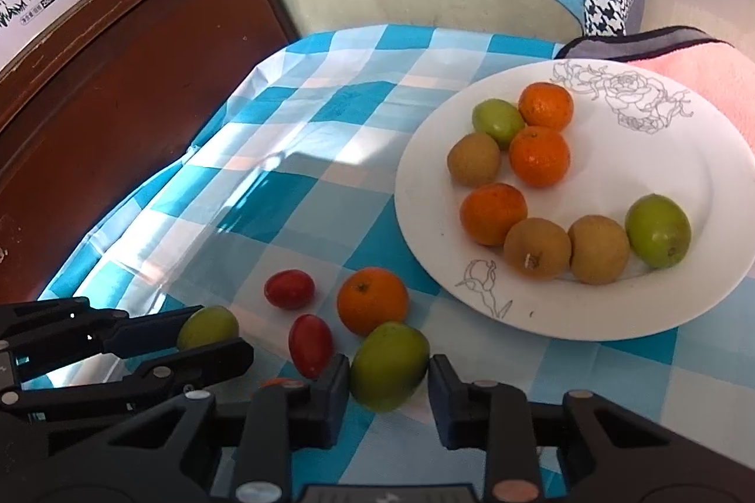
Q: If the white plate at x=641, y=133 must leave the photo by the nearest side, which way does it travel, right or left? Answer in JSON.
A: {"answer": "right"}
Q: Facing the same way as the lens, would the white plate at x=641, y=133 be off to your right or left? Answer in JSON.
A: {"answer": "right"}
